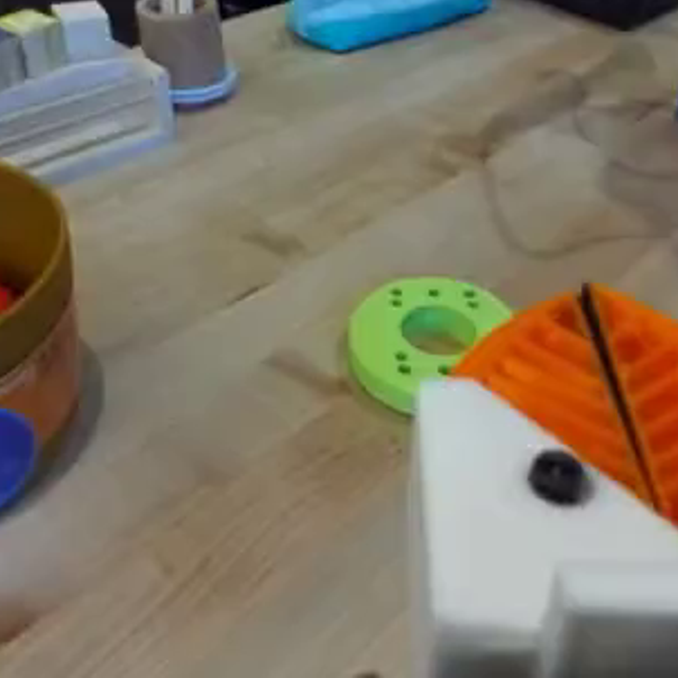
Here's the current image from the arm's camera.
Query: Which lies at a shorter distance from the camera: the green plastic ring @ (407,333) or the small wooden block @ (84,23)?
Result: green plastic ring
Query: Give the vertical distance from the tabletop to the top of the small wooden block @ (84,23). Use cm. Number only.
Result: 7.9
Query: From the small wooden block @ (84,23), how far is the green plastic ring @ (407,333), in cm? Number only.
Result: 30.5
